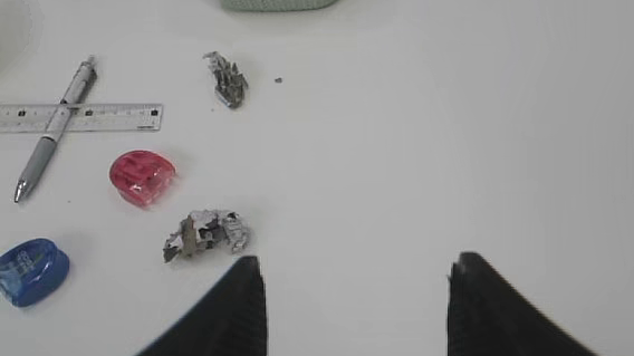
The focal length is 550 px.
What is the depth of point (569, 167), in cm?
39.8
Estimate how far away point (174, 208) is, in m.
0.395
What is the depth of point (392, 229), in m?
0.376
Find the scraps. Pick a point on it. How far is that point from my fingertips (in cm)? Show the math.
Where the fingertips would meet: at (354, 270), depth: about 12.1 cm
Scraps: at (207, 232), depth: about 35.2 cm
Forward = object depth - fingertip depth = 35.2 - 12.1 = 23.1 cm
Right of the fingertips: about -9.7 cm
Down from the fingertips: about 2.4 cm
Distance = sqrt(forward^2 + right^2 + down^2) = sqrt(23.1^2 + (-9.7)^2 + 2.4^2) = 25.2 cm
